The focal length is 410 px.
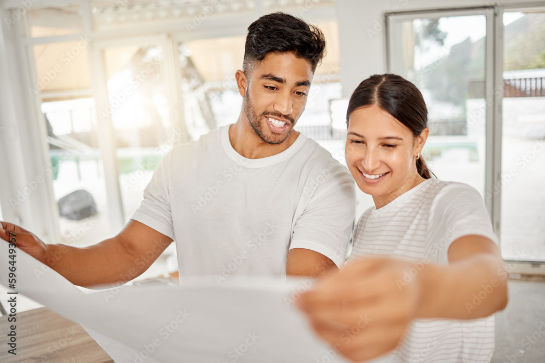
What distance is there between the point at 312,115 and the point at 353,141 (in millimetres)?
3781

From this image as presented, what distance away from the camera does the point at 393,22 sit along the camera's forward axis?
4082 mm

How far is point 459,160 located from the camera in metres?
4.41

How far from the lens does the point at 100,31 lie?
4906 mm

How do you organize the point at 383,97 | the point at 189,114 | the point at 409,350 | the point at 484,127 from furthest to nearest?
1. the point at 189,114
2. the point at 484,127
3. the point at 383,97
4. the point at 409,350

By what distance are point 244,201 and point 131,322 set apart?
594 millimetres

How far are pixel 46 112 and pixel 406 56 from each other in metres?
4.55

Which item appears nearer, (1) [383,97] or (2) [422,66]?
(1) [383,97]

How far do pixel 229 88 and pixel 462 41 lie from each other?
2622 mm

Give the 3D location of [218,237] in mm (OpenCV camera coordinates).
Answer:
(-163, 168, 1229)

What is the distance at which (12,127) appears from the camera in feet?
17.4

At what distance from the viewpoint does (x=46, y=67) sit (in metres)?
5.28

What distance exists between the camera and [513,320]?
3.17m

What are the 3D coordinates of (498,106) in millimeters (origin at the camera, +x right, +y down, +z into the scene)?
(2265, -747, 4098)

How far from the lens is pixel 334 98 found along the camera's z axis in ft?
13.9

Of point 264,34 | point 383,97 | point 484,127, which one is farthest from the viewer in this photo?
point 484,127

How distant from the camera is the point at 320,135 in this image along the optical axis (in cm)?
485

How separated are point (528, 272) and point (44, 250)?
4500 mm

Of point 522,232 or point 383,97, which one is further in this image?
point 522,232

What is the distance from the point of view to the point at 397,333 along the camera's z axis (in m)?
0.41

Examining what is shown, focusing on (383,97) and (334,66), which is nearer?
(383,97)

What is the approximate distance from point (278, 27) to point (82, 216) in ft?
17.1

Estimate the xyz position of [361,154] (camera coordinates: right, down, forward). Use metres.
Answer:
(0.23, -0.07, 1.06)
